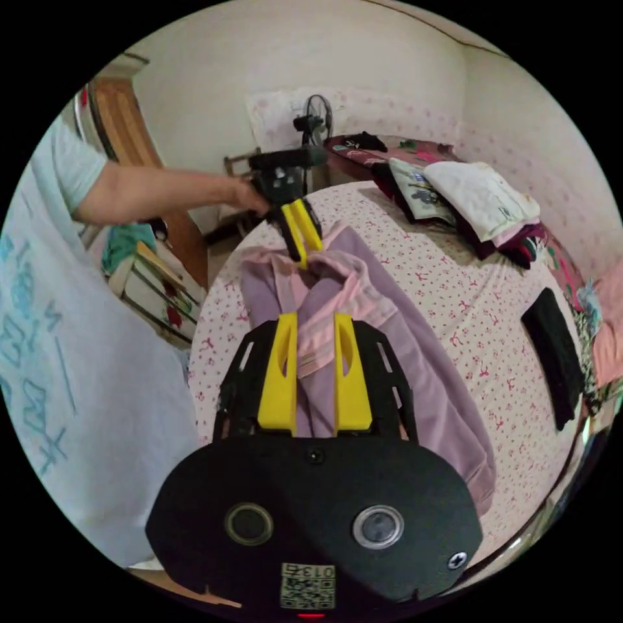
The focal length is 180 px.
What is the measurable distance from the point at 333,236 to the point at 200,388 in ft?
1.334

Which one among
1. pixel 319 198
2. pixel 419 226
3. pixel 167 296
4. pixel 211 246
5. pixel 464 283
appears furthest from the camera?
pixel 211 246

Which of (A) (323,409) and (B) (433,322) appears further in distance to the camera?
(B) (433,322)

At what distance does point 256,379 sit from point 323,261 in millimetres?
267

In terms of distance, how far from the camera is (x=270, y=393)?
0.227 feet

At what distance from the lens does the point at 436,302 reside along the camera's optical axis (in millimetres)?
317

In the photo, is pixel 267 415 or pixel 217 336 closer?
pixel 267 415

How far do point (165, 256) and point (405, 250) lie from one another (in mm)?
880

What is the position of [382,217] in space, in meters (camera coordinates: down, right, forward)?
(-0.291, 0.206, 0.468)

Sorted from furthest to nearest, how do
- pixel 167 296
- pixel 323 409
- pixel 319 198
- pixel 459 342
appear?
pixel 167 296
pixel 319 198
pixel 459 342
pixel 323 409

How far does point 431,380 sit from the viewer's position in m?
0.225

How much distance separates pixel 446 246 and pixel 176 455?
2.366ft

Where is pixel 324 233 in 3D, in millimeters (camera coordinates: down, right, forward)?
(-212, 29, 439)

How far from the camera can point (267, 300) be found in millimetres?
324

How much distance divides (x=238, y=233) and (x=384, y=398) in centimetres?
214.4

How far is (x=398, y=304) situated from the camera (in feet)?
0.957

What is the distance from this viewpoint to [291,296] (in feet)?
1.039

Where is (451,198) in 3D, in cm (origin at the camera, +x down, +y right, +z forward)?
(-30.1, 35.6, 32.5)

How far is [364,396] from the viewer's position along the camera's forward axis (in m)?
0.068

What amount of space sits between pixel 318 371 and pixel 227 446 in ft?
0.648

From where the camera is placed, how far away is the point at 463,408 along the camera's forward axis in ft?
0.647

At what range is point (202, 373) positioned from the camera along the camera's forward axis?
284mm

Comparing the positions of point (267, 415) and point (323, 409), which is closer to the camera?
point (267, 415)
